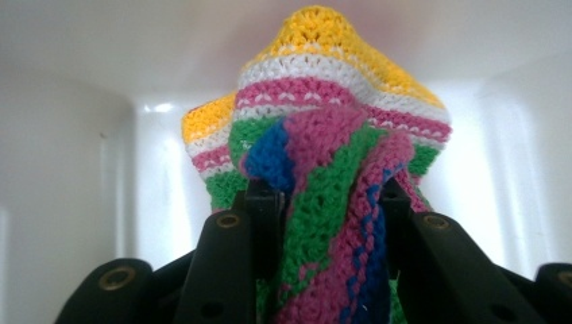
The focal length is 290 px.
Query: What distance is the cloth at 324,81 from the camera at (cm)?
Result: 8.2 cm.
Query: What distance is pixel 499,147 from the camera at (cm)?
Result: 17.7 cm.
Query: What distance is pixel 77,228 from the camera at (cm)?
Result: 13.8 cm.
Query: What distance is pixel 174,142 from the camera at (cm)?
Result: 16.4 cm.
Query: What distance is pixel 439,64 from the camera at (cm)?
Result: 16.2 cm.
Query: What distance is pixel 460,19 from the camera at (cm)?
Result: 13.2 cm.
